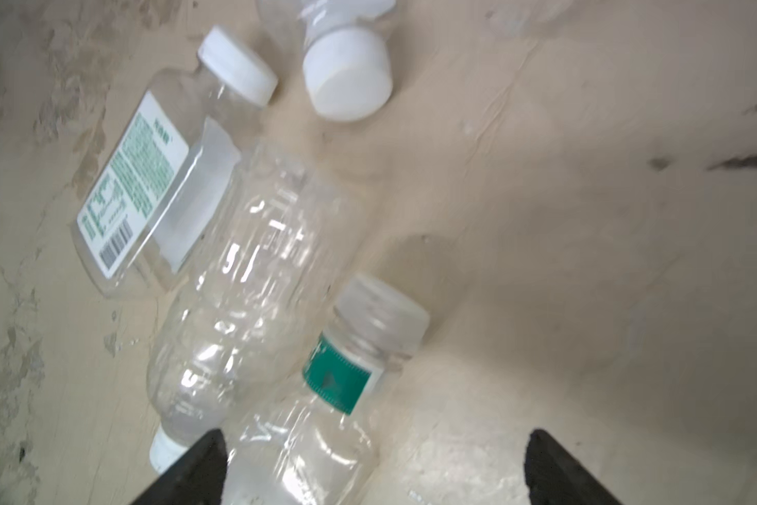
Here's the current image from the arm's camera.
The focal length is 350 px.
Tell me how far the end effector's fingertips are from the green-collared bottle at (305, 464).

0.056 metres

